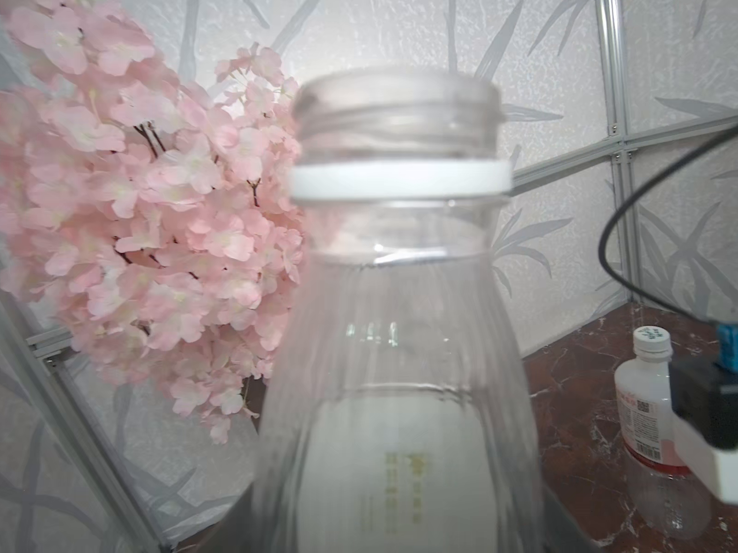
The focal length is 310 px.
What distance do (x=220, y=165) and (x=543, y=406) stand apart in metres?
0.621

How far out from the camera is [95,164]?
0.251m

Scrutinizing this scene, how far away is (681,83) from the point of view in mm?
579

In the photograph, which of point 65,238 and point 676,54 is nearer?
point 65,238

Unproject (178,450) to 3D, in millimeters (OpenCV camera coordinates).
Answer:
(-339, 294, 597)

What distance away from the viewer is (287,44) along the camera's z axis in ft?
1.787

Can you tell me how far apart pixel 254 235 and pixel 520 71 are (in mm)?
679

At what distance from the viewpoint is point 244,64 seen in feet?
1.366

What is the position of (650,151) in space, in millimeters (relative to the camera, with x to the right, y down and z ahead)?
(661, -275, 666)

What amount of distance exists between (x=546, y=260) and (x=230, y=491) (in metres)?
0.833

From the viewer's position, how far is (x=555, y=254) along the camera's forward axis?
74.0cm

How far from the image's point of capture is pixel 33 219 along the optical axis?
28.7 cm

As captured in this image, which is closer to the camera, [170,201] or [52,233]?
[170,201]

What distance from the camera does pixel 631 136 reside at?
0.680 m

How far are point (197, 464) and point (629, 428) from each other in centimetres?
68.8

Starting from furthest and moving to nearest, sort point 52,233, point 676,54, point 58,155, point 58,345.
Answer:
point 676,54 → point 58,345 → point 52,233 → point 58,155

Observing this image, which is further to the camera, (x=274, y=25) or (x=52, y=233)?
(x=274, y=25)

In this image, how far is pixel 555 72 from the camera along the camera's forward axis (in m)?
0.665

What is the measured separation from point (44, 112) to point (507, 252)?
72.5 cm

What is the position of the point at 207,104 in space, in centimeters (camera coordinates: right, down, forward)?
(-12.1, -12.3, 24.9)

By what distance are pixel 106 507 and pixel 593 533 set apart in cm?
72.8

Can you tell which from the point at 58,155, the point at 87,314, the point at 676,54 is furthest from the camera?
the point at 676,54

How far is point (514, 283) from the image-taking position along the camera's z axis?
2.372ft
